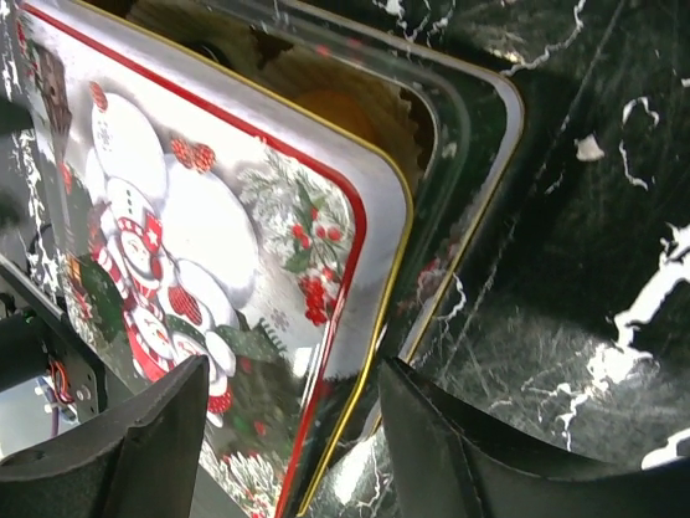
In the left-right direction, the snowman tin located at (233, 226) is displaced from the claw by 0.016 m left.
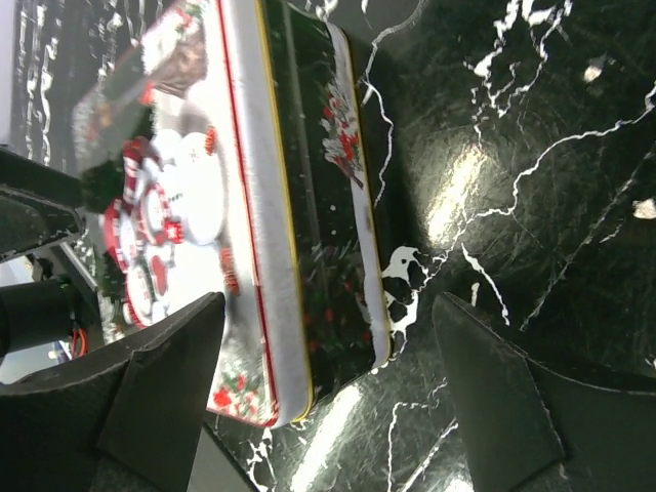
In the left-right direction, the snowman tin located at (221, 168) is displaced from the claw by 0.038 m left.
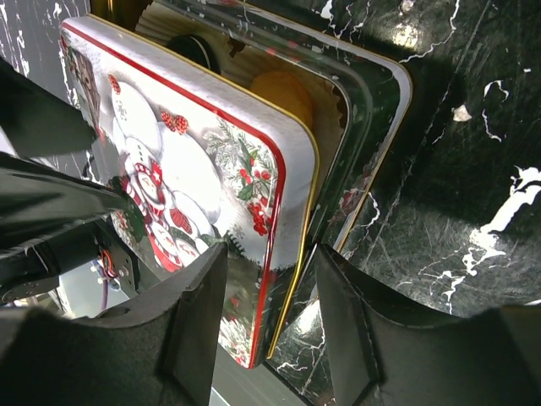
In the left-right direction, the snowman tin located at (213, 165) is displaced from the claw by 0.022 m left.
